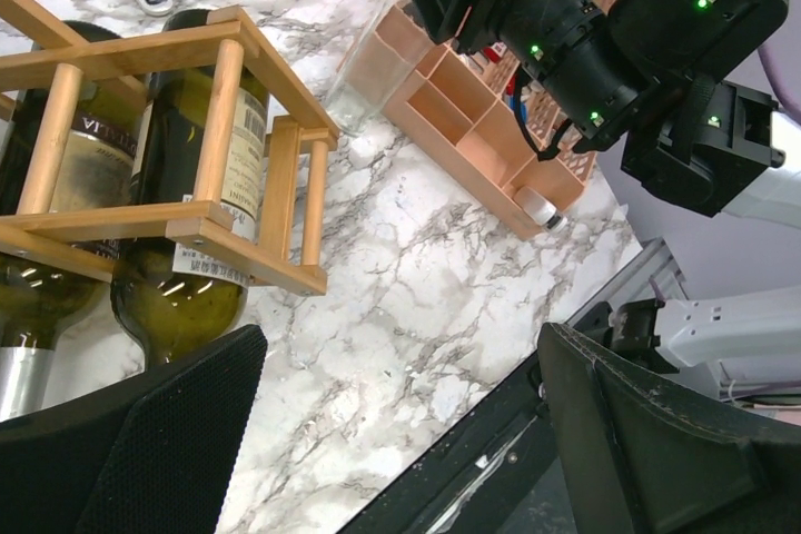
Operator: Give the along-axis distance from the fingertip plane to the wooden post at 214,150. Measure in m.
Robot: Approx. 0.117 meters.
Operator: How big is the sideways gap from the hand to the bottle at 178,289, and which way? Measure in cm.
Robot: Left by 12.9 centimeters.
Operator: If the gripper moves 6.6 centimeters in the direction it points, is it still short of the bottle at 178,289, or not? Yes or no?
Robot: Yes.
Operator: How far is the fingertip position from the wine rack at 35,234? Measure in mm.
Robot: Approx. 219 millimeters.
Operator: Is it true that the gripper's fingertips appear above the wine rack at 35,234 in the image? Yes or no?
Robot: No.
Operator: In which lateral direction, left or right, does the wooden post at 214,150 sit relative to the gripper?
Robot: Left.
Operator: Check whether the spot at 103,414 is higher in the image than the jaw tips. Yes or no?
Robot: No.
